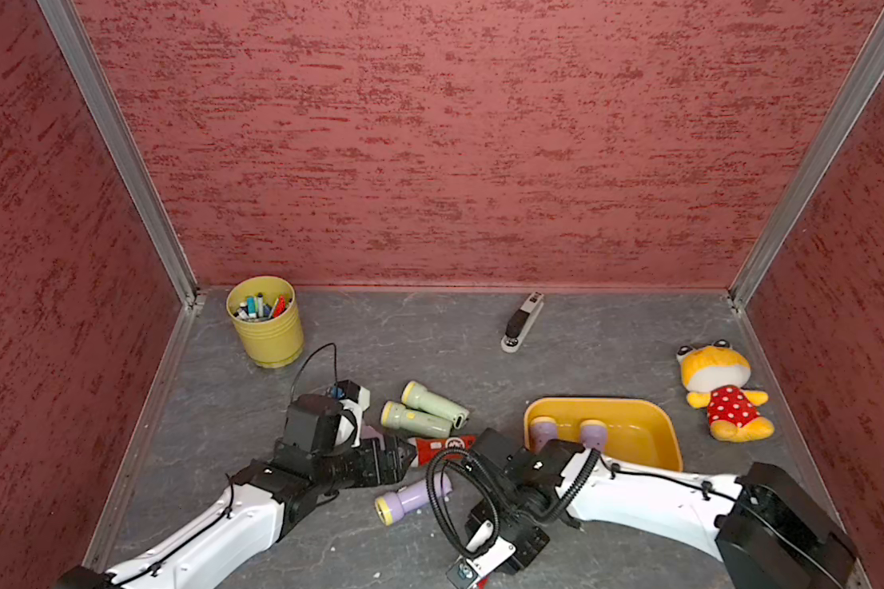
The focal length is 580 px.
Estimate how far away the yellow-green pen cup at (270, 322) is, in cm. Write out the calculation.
Edge pixels: (248, 277), (292, 366)
Actual span ≈ 17.7 cm
Apparent span = sqrt((292 - 248)^2 + (366 - 277)^2) = 99 px
Depth = focal length * actual span / apparent span = 580 * 17.7 / 99 = 103.7 cm
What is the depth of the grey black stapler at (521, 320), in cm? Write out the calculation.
Edge pixels: (506, 351), (536, 289)
Actual span ≈ 14.3 cm
Apparent span = sqrt((536 - 506)^2 + (351 - 289)^2) = 69 px
Depth = focal length * actual span / apparent span = 580 * 14.3 / 69 = 120.2 cm
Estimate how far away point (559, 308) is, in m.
1.211
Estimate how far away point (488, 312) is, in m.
1.204
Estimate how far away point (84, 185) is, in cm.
90.5
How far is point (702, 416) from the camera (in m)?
1.019
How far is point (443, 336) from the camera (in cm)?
116.0
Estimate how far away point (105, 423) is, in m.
0.979
